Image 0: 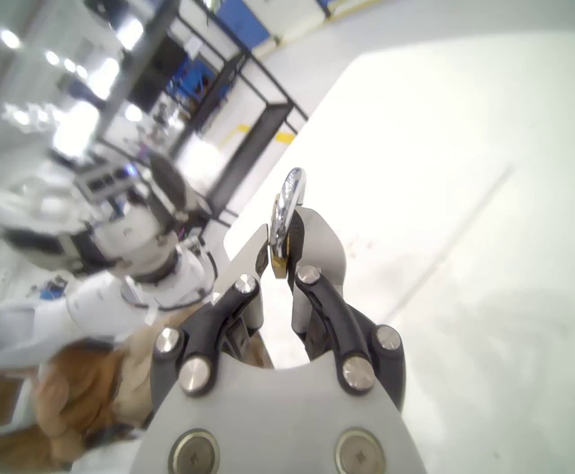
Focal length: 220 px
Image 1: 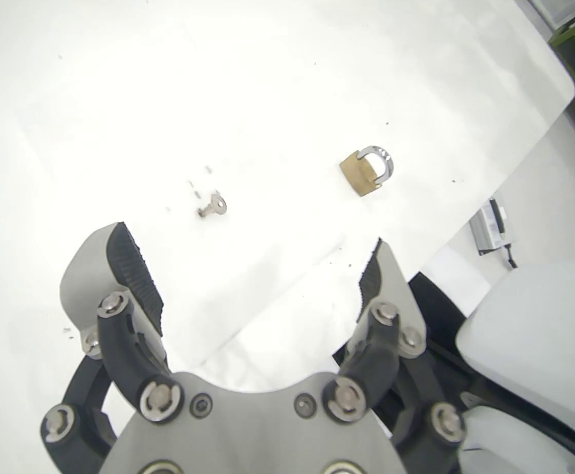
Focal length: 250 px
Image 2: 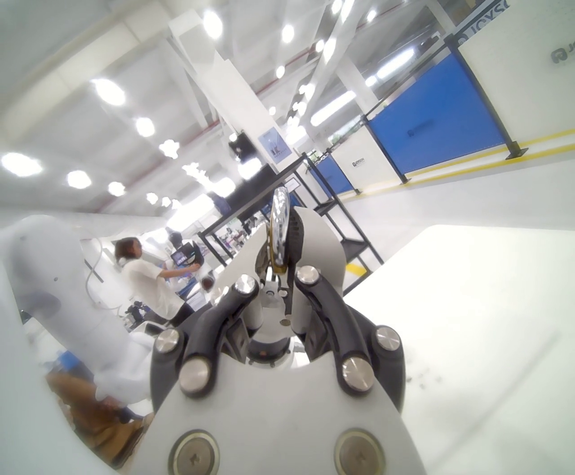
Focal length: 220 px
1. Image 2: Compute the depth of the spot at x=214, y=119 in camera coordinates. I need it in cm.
464.9 cm
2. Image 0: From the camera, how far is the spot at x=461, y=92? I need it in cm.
27.7 cm
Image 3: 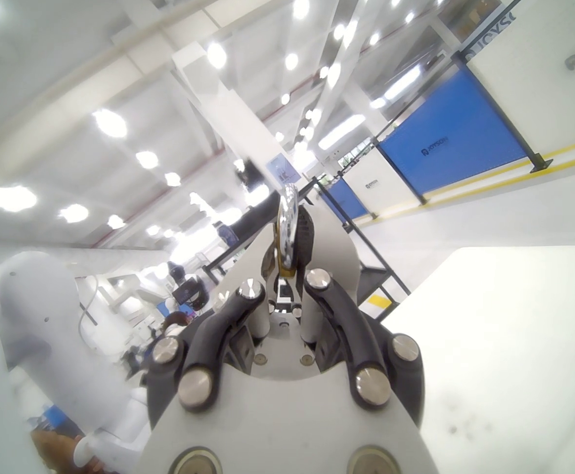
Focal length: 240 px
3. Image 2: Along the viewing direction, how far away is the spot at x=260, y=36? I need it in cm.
338.6 cm
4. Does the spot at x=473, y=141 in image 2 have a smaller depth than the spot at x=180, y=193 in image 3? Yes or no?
yes
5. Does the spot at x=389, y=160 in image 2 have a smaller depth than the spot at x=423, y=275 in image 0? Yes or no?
no
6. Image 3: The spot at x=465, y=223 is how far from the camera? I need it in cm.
201.6 cm
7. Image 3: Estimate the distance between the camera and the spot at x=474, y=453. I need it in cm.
26.7 cm
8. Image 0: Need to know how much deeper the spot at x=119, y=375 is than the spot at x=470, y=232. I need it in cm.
58.2 cm
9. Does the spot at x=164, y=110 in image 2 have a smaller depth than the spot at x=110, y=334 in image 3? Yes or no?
yes
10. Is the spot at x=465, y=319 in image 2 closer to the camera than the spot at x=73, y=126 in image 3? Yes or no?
yes
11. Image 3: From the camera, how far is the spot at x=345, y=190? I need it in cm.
468.9 cm
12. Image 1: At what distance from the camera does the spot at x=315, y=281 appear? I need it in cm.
25.9 cm
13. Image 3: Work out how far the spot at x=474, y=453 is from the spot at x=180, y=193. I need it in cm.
581.1 cm
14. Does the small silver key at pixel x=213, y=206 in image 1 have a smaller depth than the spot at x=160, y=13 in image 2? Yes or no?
yes
